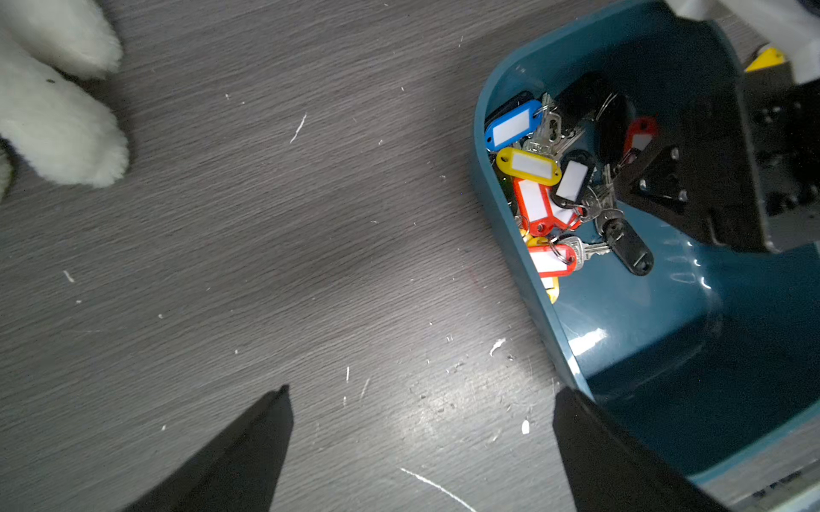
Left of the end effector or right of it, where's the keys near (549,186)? Right.
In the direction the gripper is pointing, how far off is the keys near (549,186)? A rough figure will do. About 6 inches.
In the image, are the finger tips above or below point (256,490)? Above.
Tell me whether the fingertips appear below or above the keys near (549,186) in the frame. Below.
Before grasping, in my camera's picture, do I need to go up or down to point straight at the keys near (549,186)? Up.
